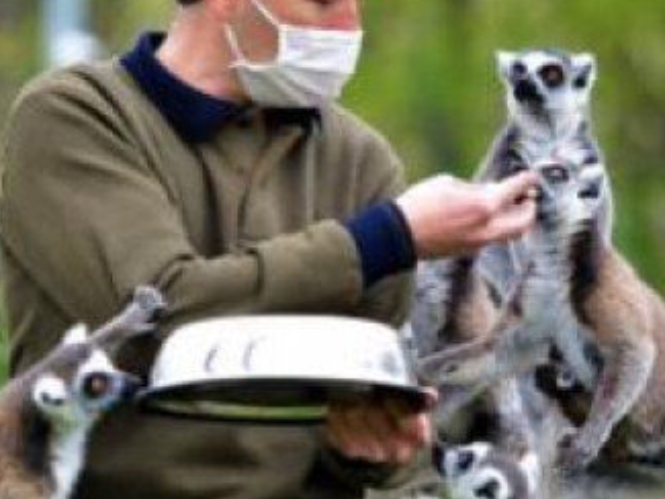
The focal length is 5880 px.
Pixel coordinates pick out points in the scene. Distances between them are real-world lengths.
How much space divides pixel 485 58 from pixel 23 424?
38.3 m

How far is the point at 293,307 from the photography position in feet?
30.8

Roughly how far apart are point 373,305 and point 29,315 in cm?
60

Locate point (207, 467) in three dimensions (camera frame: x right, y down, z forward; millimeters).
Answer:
(-206, 361, 9724)

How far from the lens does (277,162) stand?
33.3 feet

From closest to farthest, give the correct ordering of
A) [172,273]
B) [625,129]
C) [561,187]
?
[172,273]
[561,187]
[625,129]

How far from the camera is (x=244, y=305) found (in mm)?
9366

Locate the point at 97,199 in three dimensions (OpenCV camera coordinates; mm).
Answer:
(-384, -82, 9580)

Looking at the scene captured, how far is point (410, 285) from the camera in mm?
10170

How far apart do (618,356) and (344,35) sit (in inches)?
55.1

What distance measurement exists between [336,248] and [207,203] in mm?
669

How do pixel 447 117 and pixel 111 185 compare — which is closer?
pixel 111 185

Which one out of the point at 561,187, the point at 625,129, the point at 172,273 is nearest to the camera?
the point at 172,273

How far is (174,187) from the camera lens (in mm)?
9872

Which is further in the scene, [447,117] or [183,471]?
[447,117]

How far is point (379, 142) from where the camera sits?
1059 centimetres

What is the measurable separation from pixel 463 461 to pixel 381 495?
10.3 feet

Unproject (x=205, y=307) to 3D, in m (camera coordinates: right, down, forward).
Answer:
(-0.20, 0.09, 9.36)

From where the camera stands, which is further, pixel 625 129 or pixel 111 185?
pixel 625 129

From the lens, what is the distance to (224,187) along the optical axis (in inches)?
393

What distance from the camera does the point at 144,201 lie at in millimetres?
9574

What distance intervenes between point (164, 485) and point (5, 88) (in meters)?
38.5

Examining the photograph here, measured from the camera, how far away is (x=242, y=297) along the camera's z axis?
9359mm
